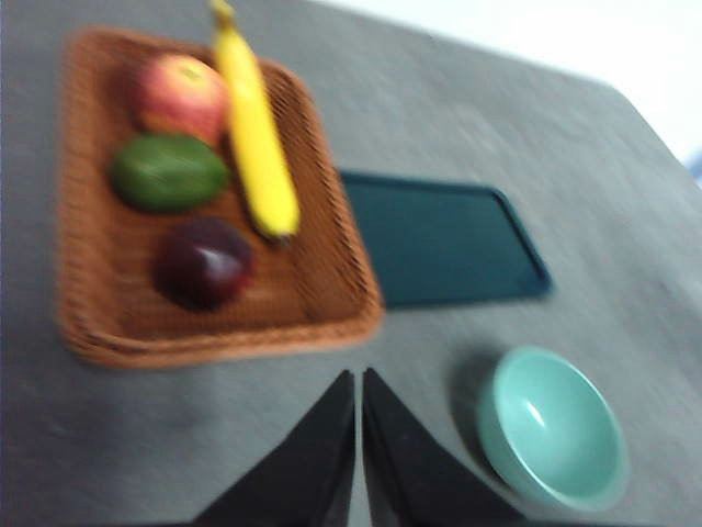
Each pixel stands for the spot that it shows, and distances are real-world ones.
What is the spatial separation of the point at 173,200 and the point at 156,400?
0.14 metres

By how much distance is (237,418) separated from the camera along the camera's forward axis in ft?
1.07

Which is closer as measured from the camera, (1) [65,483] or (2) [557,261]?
(1) [65,483]

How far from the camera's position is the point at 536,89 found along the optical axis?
0.89 metres

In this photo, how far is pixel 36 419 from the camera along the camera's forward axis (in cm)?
27.6

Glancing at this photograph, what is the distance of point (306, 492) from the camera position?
0.07m

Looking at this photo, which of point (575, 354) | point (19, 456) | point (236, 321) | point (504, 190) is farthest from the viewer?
point (504, 190)

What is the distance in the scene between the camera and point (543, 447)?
0.42m

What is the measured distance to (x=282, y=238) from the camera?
37.7 centimetres

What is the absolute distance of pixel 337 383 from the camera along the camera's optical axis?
113 millimetres

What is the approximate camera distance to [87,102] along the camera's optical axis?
0.34 meters

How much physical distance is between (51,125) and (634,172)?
2.827 feet

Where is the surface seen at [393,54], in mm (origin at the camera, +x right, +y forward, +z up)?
(49, 718, 302)

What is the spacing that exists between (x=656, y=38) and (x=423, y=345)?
3.085 ft

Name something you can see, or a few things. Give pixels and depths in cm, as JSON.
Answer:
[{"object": "banana", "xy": [255, 125], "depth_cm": 41.0}, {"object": "plum", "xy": [205, 265], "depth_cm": 30.6}, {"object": "brown wicker basket", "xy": [330, 290], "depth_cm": 37.3}, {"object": "green fruit", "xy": [168, 171], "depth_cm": 34.3}, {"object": "apple", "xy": [178, 96], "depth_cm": 36.8}]

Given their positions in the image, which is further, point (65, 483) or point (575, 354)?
point (575, 354)

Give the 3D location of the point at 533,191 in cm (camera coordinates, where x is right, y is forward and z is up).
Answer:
(23.4, 67.1, 9.8)

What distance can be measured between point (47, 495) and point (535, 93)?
34.54 inches
